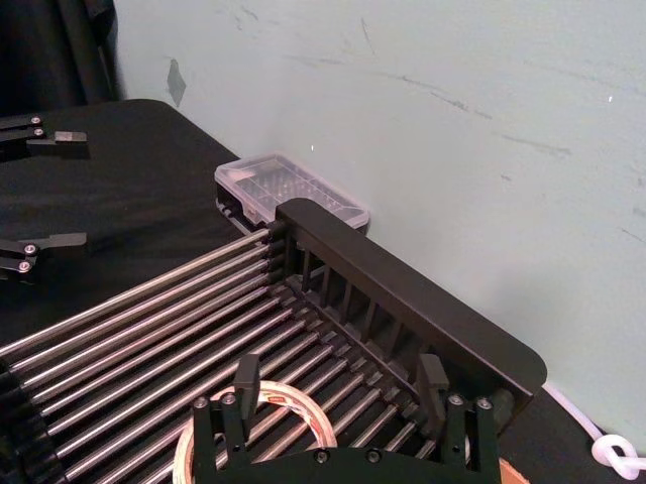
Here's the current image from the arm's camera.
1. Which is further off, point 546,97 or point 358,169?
Point 358,169
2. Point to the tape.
304,408
